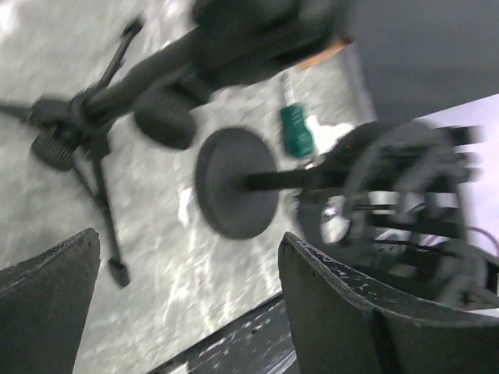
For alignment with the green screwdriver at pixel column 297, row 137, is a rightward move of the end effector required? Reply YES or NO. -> YES
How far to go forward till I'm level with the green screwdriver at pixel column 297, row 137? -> 20.5 cm forward.
